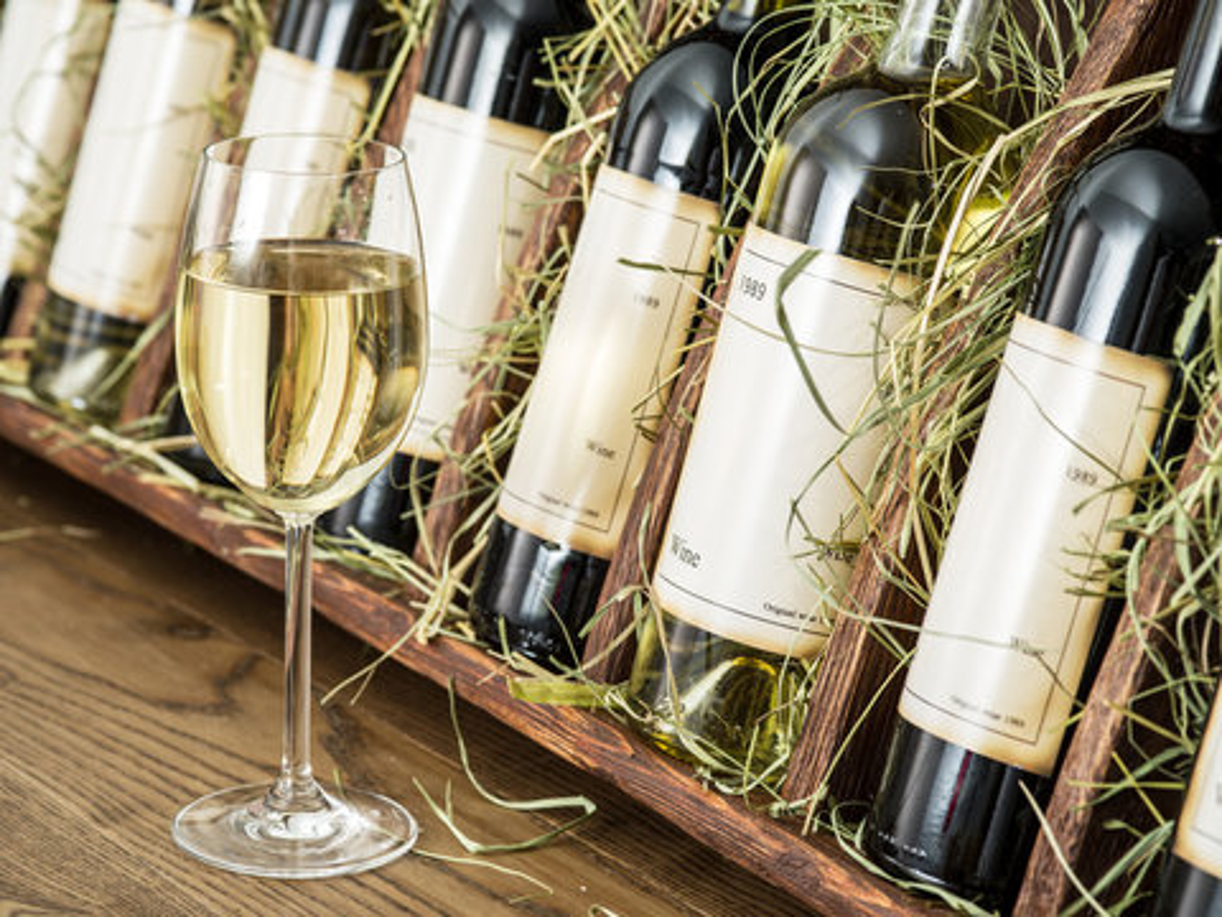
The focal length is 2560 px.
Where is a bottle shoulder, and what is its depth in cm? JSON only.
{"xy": [681, 115], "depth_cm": 80.0}
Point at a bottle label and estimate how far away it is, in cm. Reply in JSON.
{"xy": [1032, 546], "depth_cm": 70.5}
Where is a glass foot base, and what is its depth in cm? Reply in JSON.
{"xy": [294, 834], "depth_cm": 77.8}
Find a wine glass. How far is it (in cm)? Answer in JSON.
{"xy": [301, 426], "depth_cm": 73.3}
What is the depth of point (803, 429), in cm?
75.4
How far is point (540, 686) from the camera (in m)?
0.81
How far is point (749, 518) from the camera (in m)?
0.76
